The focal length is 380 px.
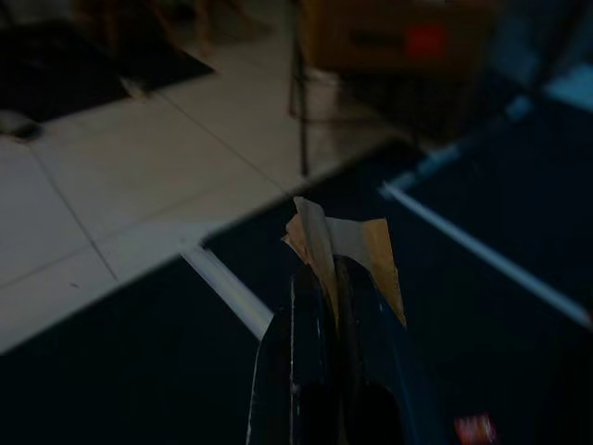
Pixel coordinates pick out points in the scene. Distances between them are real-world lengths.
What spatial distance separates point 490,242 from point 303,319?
3.757 feet

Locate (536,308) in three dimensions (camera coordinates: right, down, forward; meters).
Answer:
(0.586, 0.226, 0.932)

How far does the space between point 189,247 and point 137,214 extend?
0.693 ft

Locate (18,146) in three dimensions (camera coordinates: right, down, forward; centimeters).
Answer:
(-95.9, -23.8, 131.0)

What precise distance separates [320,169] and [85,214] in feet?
2.40

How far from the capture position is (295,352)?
0.07 meters

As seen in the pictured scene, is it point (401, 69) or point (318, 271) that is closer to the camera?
point (318, 271)

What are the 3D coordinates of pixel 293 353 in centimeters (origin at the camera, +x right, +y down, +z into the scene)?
(-0.1, 2.5, 7.0)

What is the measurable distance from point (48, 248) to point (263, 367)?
1.14 meters

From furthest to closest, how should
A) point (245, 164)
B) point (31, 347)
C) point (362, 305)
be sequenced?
point (245, 164), point (31, 347), point (362, 305)

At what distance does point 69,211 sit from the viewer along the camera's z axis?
1098mm

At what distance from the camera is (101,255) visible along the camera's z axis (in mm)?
989

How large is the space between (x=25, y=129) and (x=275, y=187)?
0.93 metres

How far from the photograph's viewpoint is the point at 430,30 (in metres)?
0.91

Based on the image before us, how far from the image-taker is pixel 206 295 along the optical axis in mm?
912

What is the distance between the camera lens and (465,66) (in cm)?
98.7

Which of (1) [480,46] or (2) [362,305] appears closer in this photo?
(2) [362,305]

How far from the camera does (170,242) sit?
102.6 centimetres

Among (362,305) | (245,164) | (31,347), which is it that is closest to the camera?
(362,305)

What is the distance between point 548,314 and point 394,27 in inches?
30.89

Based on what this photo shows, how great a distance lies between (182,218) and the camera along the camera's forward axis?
1094mm

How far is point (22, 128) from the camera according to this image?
52.57 inches

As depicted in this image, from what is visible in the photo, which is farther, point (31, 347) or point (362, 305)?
point (31, 347)
